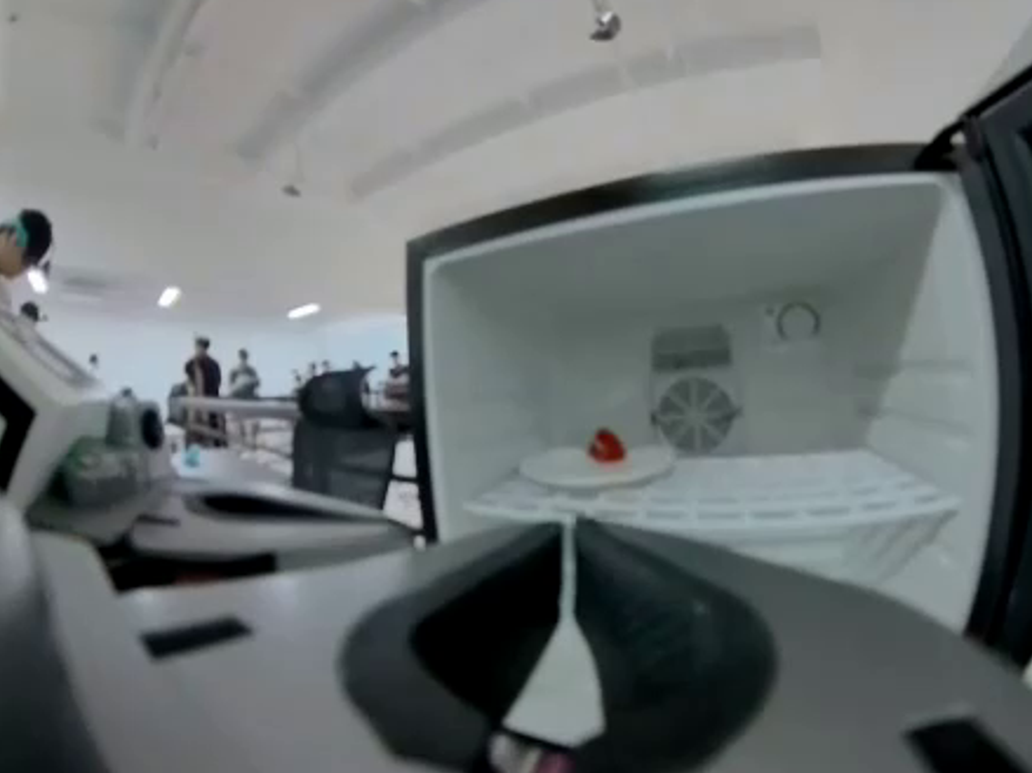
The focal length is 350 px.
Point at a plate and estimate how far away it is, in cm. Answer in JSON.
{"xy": [565, 466], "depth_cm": 33.6}
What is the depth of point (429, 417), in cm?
26.6
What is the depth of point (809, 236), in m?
0.213
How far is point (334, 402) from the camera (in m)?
0.914
